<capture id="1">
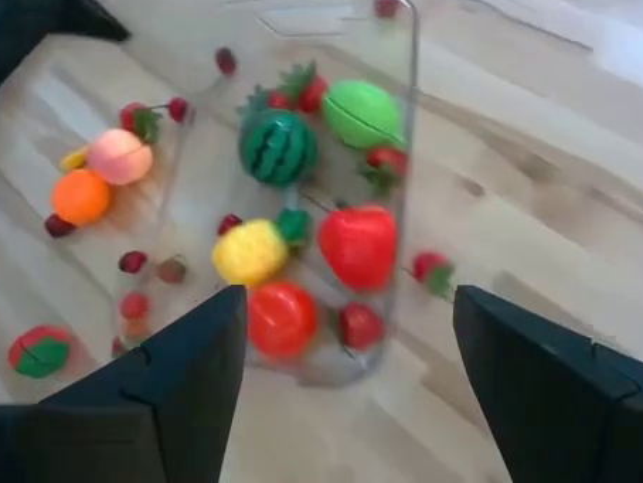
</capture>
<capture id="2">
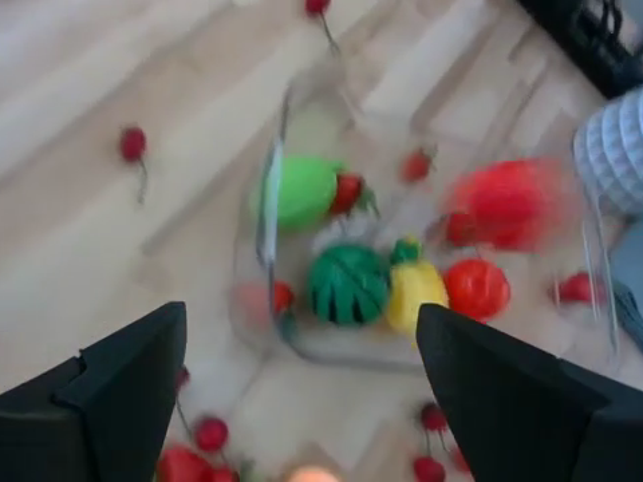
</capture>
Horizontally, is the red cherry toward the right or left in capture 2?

Left

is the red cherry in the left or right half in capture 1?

Left

